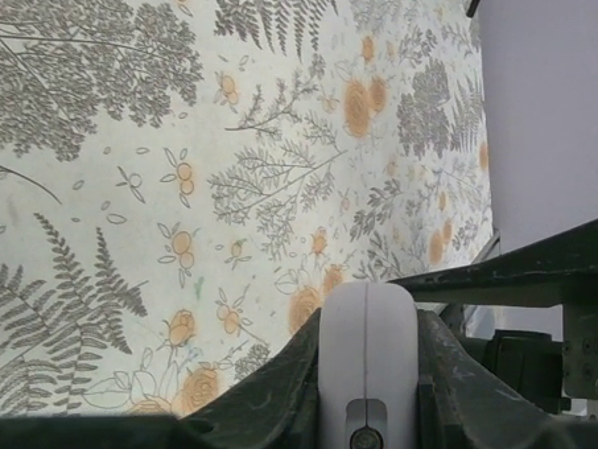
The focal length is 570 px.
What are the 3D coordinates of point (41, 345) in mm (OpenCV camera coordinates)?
(-102, 49, 243)

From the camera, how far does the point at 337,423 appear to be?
0.298 ft

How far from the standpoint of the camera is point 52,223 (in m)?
0.25

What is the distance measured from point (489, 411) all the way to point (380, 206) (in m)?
0.43

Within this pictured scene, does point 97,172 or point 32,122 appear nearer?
point 32,122

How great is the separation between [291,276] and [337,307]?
287mm

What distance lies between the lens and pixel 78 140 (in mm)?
257

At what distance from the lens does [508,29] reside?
740 millimetres

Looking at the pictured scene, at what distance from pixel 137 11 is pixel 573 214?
26.57 inches

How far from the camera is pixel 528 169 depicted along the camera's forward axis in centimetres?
77.9

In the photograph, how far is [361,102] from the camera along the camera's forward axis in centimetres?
46.3

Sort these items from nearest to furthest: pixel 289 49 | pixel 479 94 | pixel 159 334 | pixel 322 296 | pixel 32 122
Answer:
pixel 32 122 < pixel 159 334 < pixel 289 49 < pixel 322 296 < pixel 479 94

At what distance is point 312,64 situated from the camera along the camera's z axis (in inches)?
15.89

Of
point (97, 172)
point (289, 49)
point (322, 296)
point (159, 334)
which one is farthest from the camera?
point (322, 296)

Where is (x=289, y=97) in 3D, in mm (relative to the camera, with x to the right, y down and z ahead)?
(-4, -83, 382)

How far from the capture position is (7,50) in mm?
233

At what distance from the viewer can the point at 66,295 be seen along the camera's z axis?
25.2cm

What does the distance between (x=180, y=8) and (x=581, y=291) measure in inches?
9.30

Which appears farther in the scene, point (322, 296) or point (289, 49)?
point (322, 296)

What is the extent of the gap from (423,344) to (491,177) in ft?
2.47

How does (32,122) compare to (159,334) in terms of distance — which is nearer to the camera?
(32,122)

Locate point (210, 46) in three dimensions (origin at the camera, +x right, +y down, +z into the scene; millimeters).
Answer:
(-46, -96, 322)
